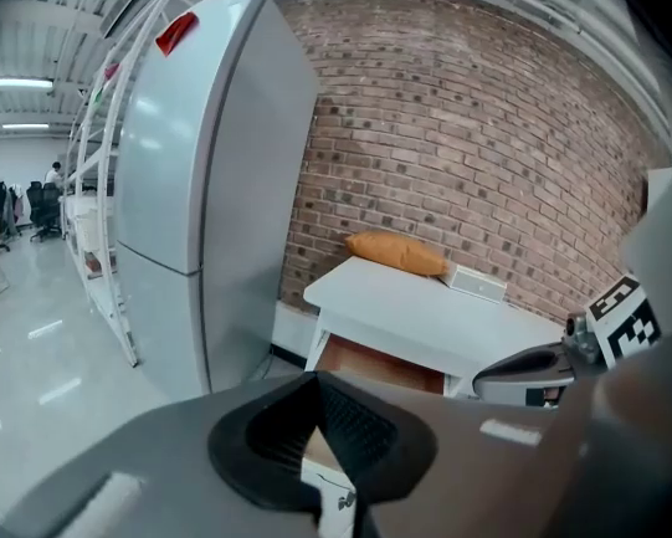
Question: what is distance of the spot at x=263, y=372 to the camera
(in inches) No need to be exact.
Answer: 37 inches from the camera.

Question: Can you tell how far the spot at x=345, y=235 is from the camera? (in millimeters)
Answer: Around 875 millimeters.

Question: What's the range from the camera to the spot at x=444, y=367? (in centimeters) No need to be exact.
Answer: The camera is 31 centimeters from the spot at x=444, y=367.

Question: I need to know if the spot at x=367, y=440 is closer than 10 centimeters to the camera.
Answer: Yes.

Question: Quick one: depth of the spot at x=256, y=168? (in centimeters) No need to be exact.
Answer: I'd estimate 50 centimeters.

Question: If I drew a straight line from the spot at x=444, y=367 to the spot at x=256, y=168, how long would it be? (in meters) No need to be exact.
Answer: I'd say 0.69 meters.

